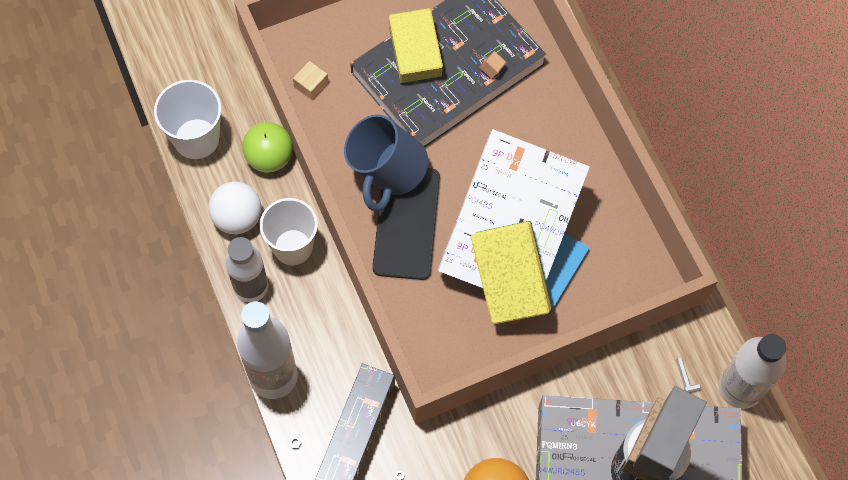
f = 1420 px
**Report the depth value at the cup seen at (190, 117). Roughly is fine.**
1.9 meters

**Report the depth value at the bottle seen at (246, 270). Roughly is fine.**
1.7 meters

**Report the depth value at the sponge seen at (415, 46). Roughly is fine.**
1.8 meters

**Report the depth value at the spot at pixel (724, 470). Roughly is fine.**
1.7 meters

